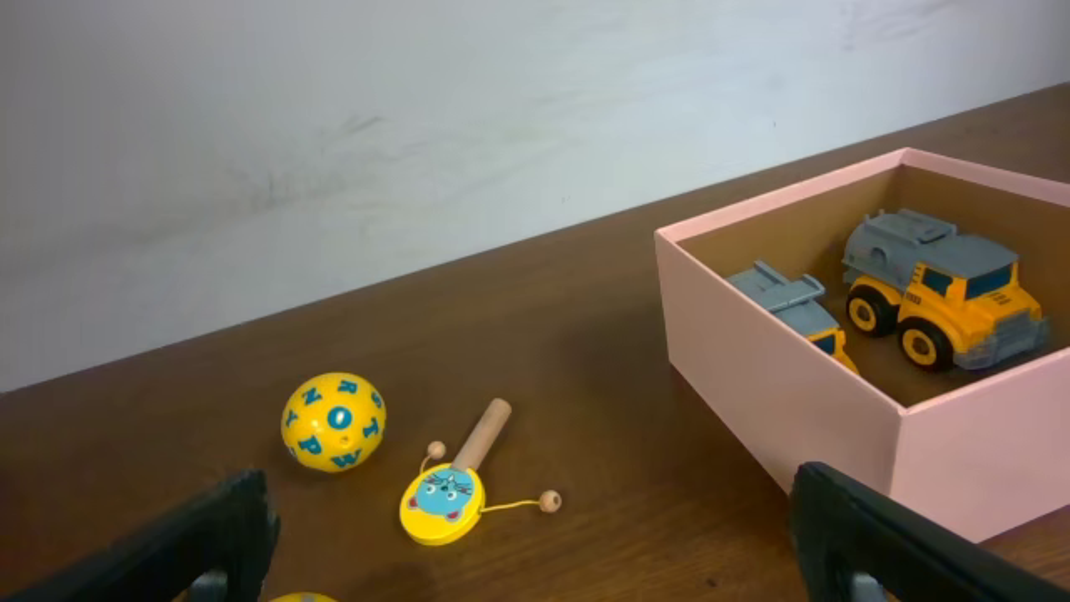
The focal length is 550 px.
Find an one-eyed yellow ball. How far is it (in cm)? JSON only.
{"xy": [336, 408], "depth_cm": 33.1}
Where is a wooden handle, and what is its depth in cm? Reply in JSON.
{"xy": [480, 440], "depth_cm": 34.2}
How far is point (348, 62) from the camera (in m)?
0.52
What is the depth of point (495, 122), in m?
0.57
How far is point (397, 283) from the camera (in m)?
0.60
